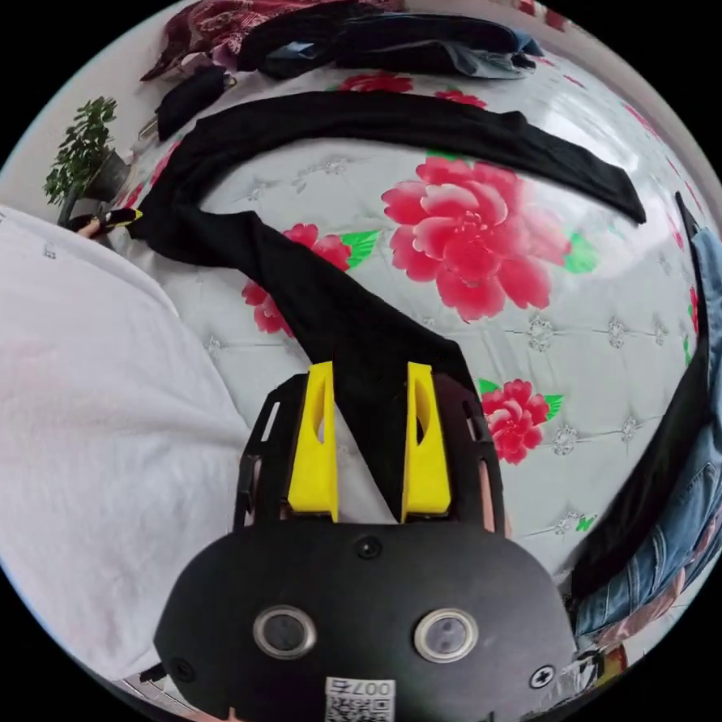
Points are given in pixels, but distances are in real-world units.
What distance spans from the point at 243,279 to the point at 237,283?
12mm

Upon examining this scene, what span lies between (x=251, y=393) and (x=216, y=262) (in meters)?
0.202

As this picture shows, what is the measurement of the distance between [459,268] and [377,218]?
11.0cm

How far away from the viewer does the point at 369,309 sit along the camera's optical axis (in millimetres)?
235

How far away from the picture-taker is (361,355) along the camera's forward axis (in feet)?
0.788

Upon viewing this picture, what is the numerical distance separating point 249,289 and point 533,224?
1.200 ft

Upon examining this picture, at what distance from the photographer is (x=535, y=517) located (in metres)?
0.194

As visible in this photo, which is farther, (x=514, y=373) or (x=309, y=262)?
(x=309, y=262)

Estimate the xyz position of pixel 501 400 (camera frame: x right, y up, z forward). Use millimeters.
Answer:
(147, -40, 209)

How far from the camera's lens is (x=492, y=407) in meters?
0.212

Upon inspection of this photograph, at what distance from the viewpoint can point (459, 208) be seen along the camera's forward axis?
0.219 m

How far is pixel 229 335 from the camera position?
0.907 feet

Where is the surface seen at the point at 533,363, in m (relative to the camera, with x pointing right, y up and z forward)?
(0.182, -0.001, 0.202)

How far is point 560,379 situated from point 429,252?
0.662ft

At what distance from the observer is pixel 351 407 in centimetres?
23.7

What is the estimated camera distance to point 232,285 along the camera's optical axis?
278mm

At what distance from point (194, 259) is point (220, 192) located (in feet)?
0.459

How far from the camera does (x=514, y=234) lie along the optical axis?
0.205 m

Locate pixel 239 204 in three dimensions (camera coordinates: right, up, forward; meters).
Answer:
(-0.190, 0.249, 0.284)

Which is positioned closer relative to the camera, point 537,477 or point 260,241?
point 537,477

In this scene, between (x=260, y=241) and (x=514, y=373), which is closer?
(x=514, y=373)
